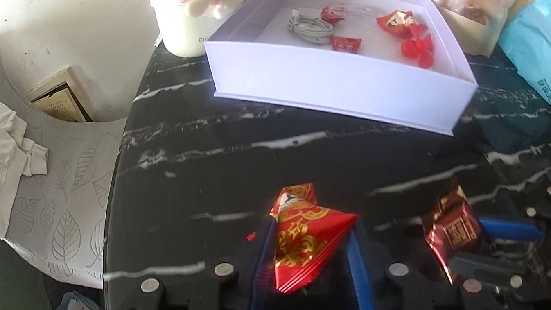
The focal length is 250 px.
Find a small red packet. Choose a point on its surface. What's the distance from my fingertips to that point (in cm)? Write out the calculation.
Where the fingertips would meet: pixel (311, 218), depth ≈ 13.1 cm
Small red packet: pixel (346, 44), depth ≈ 26.2 cm
Forward = object depth - fingertip depth = 26.2 - 13.1 = 13.1 cm
Right of the fingertips ≈ 3.8 cm
Down from the fingertips ≈ -15.7 cm
Straight-line distance = √(forward² + right² + down²) = √(13.1² + 3.8² + (-15.7)²) = 20.8 cm
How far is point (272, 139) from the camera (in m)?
0.19
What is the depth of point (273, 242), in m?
0.10
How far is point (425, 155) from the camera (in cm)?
19.1
